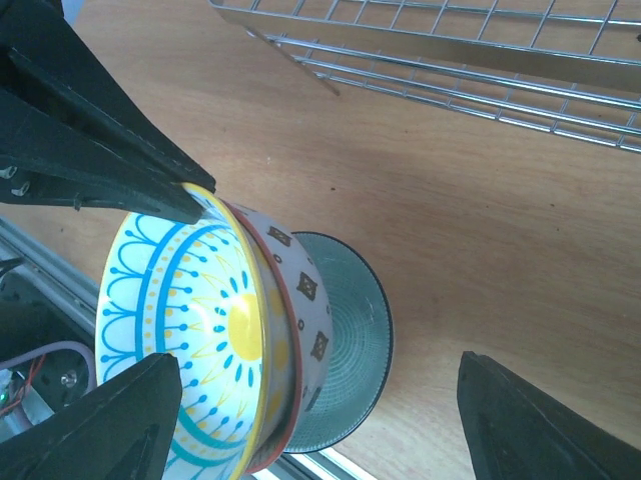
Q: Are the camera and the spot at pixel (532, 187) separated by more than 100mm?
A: Yes
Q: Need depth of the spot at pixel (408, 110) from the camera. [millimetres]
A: 274mm
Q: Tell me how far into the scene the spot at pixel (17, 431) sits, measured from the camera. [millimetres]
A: 357mm
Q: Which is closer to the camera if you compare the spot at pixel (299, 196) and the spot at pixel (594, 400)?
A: The spot at pixel (594, 400)
